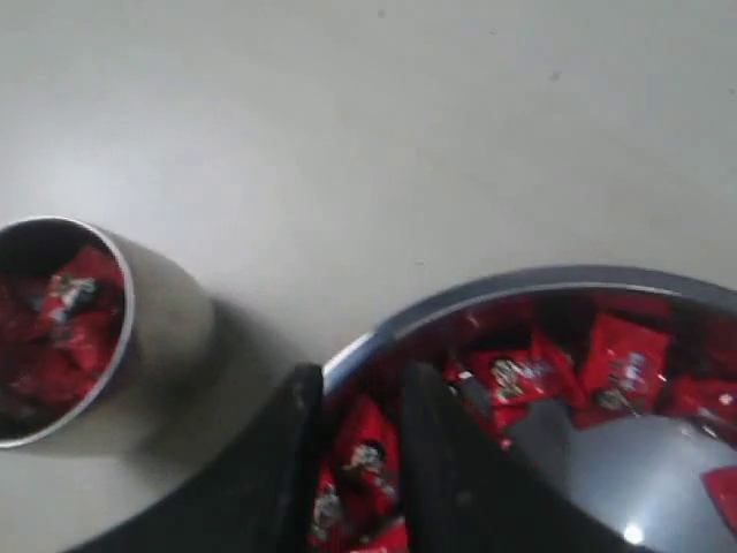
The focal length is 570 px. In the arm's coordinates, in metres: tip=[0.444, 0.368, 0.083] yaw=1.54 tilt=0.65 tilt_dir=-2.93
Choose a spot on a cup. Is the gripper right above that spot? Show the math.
Cup: at (161, 334)
Spot straight below the gripper: (407, 406)
Gap right in the picture ~ -0.071 m
Gap up in the picture ~ 0.021 m
Picture right, in the arm's axes = (cos(yaw), sin(yaw)) = (cos(1.54), sin(1.54)) = (0.031, 1.000)
Picture up, in the arm's axes = (-sin(yaw), cos(yaw)) = (-1.000, 0.031)
Move = gap right * picture right + gap up * picture up = -0.071 * (0.031, 1.000) + 0.021 * (-1.000, 0.031) = (-0.023, -0.070) m
Goal = tip + move = (0.444, 0.368) + (-0.023, -0.070) = (0.421, 0.298) m
Distance to move = sqrt((-0.023)**2 + (-0.070)**2) = 0.074 m
Lined up (within 0.02 m)? 0.074 >= 0.02, so no
